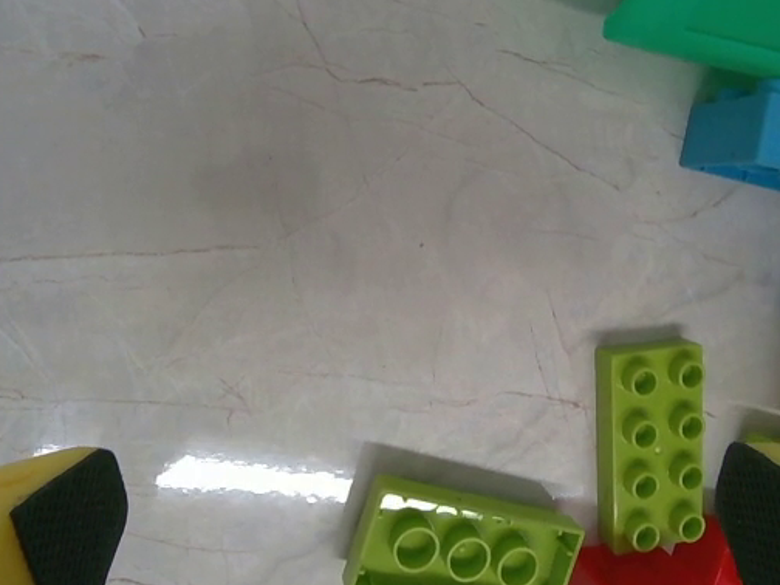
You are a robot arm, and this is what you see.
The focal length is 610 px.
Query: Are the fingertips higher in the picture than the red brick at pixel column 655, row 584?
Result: Yes
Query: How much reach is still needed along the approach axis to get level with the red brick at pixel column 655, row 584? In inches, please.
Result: Roughly 1.8 in
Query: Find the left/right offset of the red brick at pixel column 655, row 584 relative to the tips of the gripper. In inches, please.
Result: 2.7 in to the right
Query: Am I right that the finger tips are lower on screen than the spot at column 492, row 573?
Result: No
